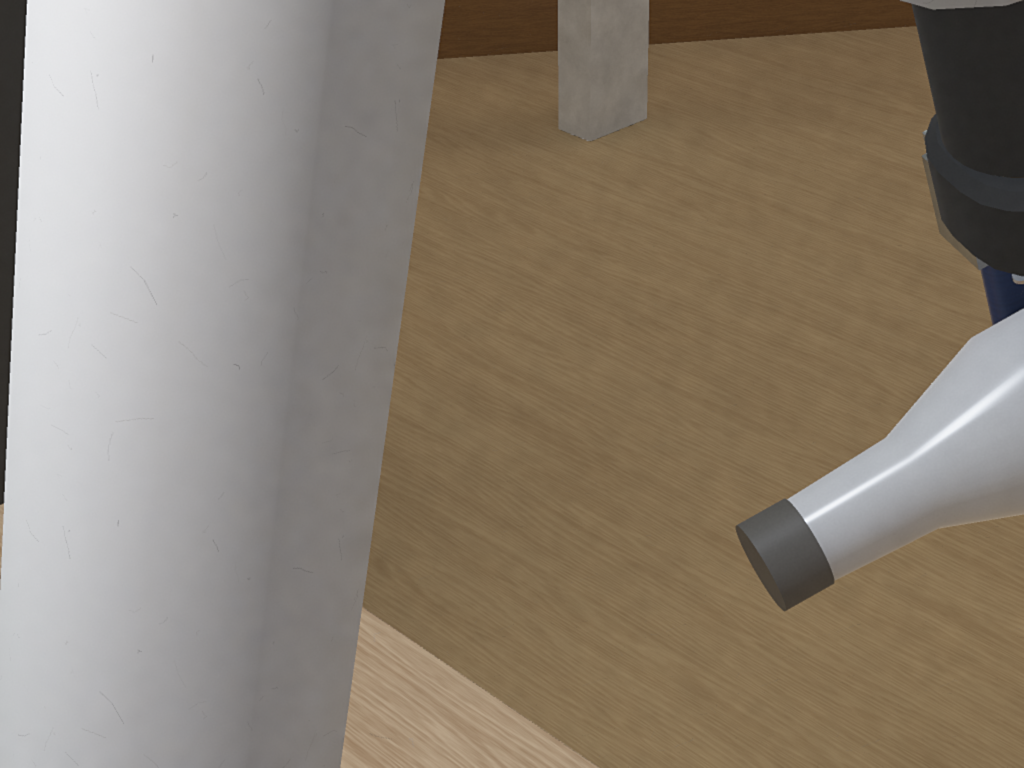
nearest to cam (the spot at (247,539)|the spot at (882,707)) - the spot at (247,539)
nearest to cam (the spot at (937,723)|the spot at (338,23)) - the spot at (338,23)
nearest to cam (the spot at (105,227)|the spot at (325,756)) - the spot at (105,227)
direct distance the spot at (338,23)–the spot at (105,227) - 56 millimeters
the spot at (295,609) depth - 369 millimeters
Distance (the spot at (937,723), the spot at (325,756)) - 1859 millimeters
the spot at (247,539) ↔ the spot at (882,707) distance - 1919 millimeters
